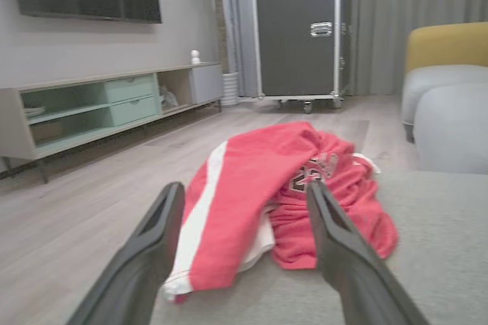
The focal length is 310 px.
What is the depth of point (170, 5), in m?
2.878
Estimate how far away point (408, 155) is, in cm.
161.0
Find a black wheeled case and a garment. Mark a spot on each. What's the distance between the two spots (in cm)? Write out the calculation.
Black wheeled case: pixel (300, 26), depth ≈ 255.1 cm
Garment: pixel (256, 191), depth ≈ 30.2 cm
Offset in the image plane ≈ 127.3 cm
Depth offset = 255.1 - 30.2 = 224.9 cm
Distance = √(offset in the image plane² + depth offset²) = √(127.3² + 224.9²) = 258.4 cm
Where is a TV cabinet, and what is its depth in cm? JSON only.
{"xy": [92, 109], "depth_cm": 188.0}
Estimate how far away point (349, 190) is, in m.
0.340
